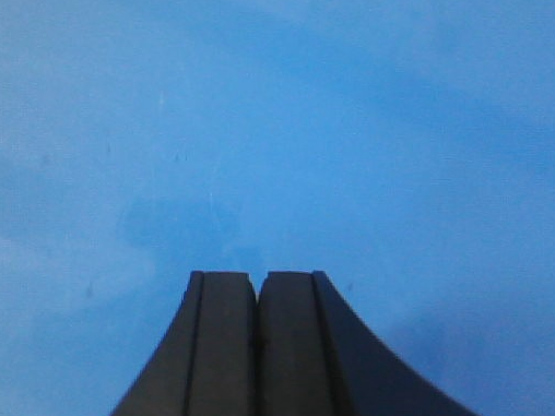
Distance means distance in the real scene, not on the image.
The vector from pixel column 255, row 216 to pixel column 33, row 249 has a length of 7.7 cm.
The camera depth at pixel column 162, row 0 is 19.3 cm.
Going straight from pixel column 113, row 110 to pixel column 162, row 0 covers 4.5 cm.
The camera depth at pixel column 471, row 342 is 19.8 cm.
Measured from the camera, pixel column 113, row 110 is 19.0 cm away.
The distance from the camera to pixel column 255, row 216 is 19.2 cm.
